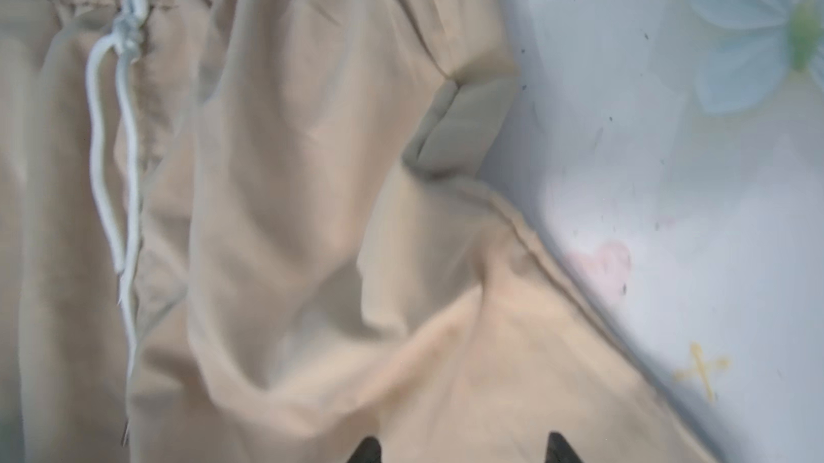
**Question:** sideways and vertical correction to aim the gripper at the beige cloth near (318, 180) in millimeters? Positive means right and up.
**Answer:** [-68, 40]

